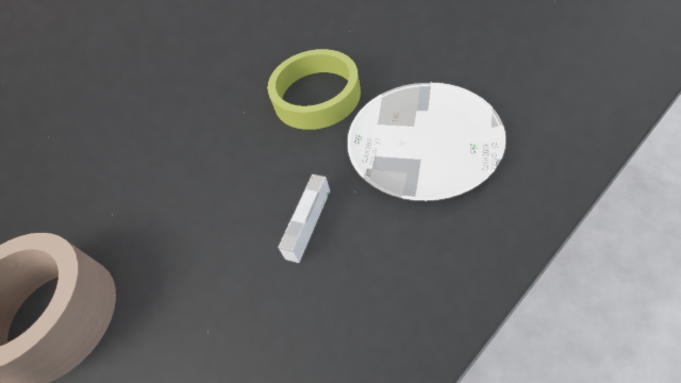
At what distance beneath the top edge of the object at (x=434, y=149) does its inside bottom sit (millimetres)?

7

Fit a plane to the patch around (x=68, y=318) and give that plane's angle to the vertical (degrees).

0

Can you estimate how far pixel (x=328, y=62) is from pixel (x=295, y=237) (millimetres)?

215

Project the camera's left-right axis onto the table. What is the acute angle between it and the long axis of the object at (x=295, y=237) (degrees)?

70

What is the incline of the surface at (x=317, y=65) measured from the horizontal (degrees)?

90

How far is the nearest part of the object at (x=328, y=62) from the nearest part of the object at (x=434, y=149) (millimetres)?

14

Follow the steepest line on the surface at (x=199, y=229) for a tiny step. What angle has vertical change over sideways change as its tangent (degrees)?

0

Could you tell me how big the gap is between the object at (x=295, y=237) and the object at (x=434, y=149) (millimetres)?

28

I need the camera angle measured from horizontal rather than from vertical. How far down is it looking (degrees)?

54

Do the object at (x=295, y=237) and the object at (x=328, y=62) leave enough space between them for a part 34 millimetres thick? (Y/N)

Y

